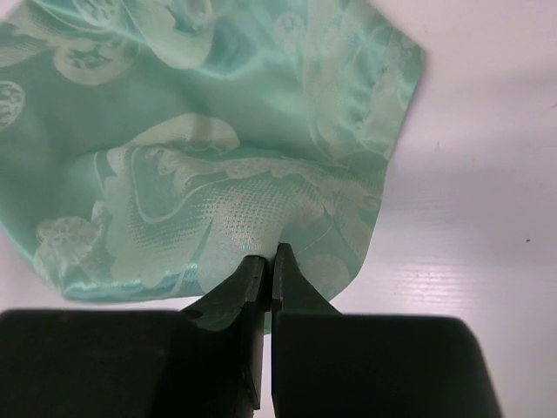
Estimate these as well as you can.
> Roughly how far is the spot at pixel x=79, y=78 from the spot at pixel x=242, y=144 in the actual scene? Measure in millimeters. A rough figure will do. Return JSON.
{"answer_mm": 137}
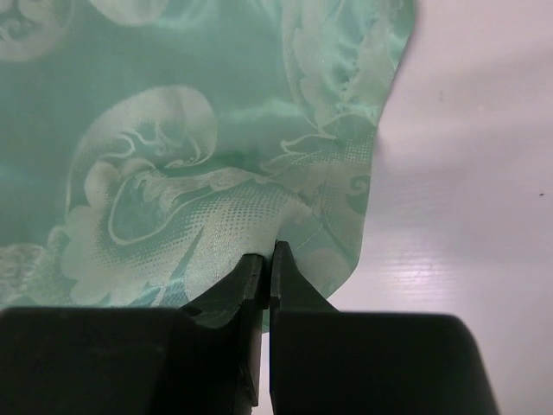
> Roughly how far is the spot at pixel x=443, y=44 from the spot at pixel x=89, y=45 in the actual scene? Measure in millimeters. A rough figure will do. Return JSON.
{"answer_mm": 255}
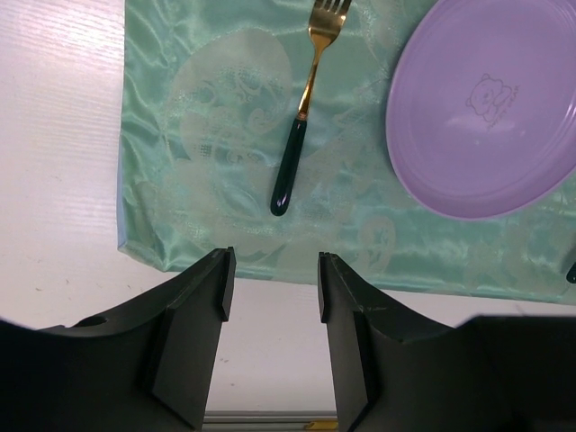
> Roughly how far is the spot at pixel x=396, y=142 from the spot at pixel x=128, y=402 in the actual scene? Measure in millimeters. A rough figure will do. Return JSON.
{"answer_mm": 273}
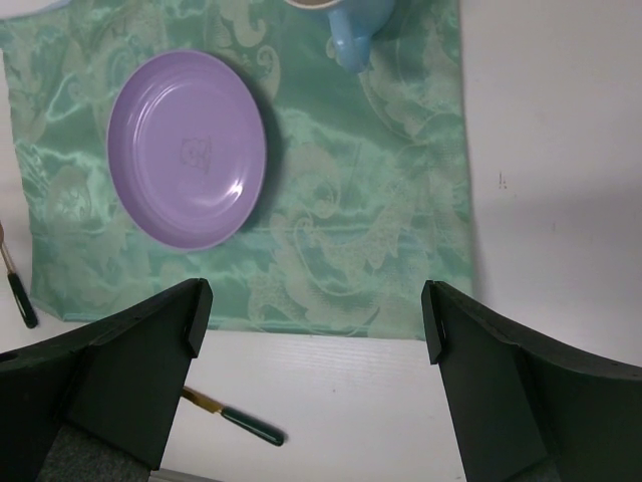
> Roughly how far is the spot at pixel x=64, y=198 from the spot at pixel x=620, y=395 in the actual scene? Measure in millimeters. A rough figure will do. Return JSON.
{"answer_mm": 587}
